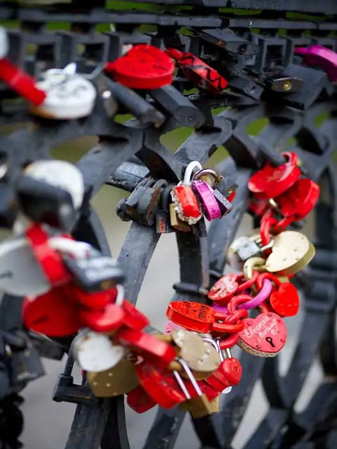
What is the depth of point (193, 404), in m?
1.58
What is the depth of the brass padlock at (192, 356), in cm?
154.6
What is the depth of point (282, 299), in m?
1.74
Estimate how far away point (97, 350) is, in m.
1.49
